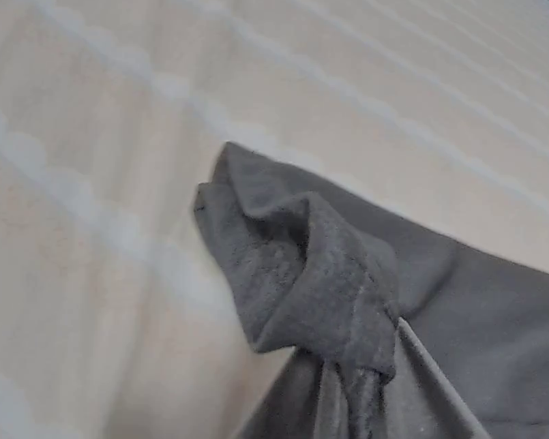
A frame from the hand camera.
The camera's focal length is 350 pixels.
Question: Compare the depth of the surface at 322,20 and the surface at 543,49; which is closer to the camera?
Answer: The surface at 322,20

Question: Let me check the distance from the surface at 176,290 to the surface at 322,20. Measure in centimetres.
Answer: 23.3cm

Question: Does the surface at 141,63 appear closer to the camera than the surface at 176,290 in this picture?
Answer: No

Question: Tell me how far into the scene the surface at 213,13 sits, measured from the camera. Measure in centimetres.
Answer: 22.2cm

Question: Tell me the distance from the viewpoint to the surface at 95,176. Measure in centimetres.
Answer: 15.0cm

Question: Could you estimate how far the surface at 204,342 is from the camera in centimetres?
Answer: 13.0cm

